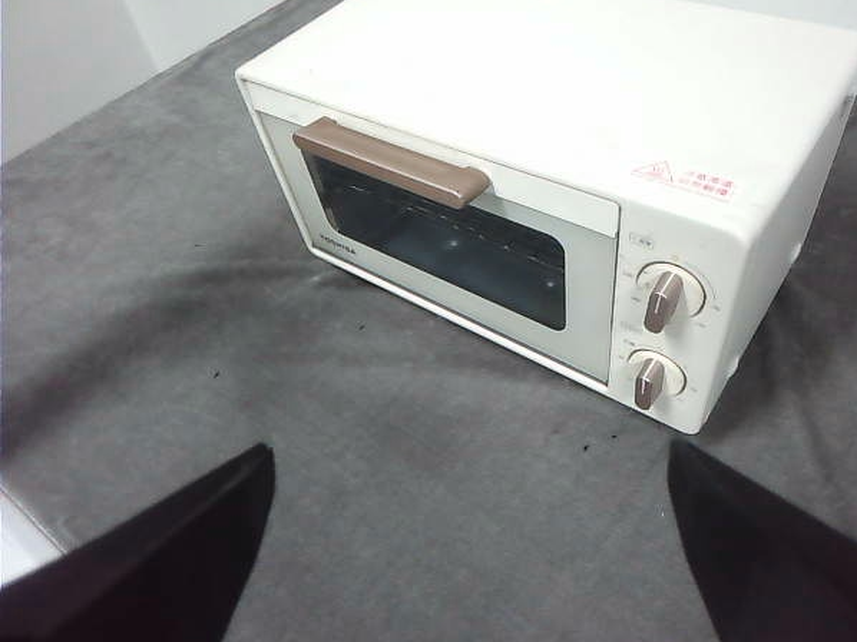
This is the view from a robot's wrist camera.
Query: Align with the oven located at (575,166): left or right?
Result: Right
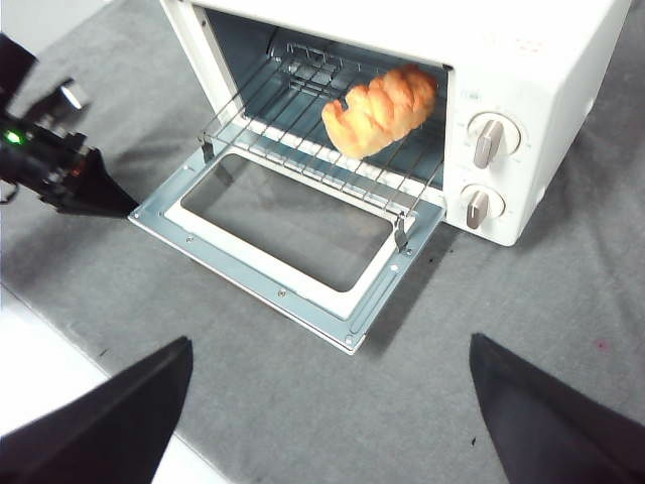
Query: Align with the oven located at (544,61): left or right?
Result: Right
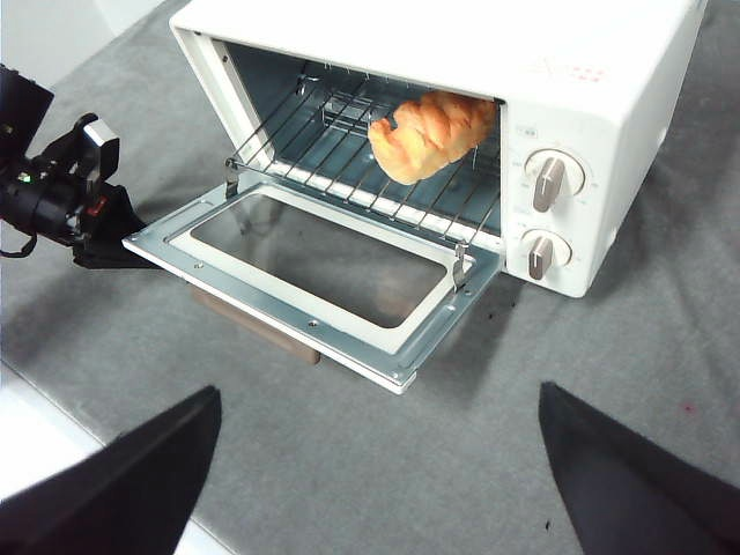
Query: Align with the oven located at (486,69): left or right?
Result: Right
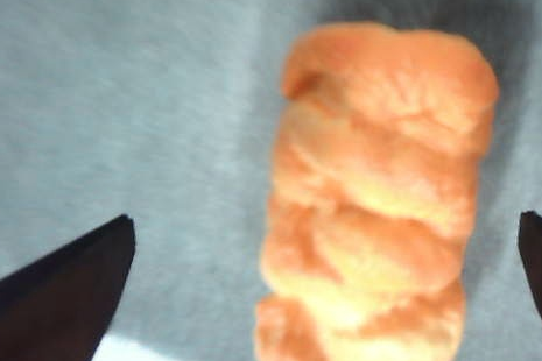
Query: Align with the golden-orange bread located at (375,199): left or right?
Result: Right
